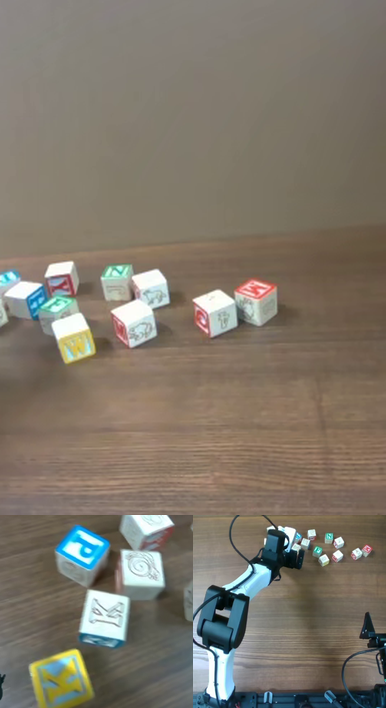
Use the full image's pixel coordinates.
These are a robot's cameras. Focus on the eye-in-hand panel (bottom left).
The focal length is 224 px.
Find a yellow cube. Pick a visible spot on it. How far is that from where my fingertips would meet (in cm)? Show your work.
Where the fingertips would meet: at (107, 674), depth ≈ 9.5 cm
Yellow cube: at (61, 681), depth ≈ 12.8 cm
Forward = object depth − fingertip depth = 12.8 − 9.5 = 3.3 cm
Right of the fingertips ≈ -2.7 cm
Down from the fingertips ≈ 1.6 cm
Total distance = √(forward² + right² + down²) = √(3.3² + (-2.7)² + 1.6²) = 4.6 cm
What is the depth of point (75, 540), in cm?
16.9
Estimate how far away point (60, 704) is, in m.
0.124
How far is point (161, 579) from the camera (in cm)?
16.6
